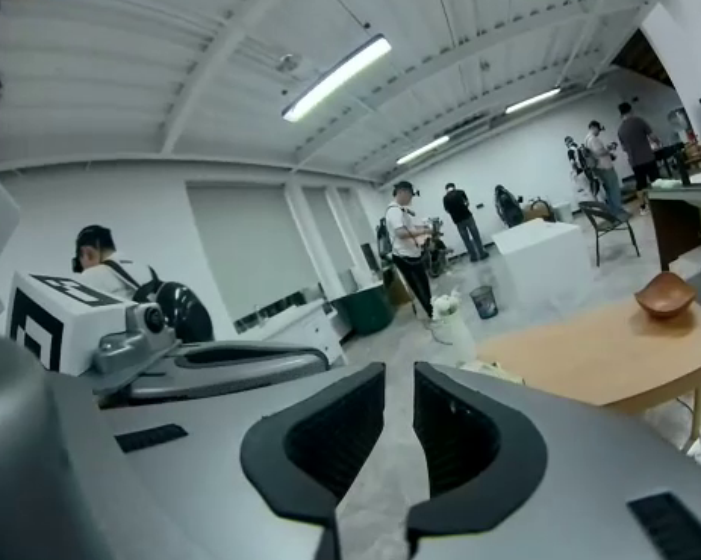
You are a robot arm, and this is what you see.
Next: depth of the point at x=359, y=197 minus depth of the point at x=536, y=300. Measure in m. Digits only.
2.8
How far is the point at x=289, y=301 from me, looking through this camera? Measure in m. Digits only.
3.1
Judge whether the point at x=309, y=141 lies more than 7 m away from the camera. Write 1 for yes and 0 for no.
0
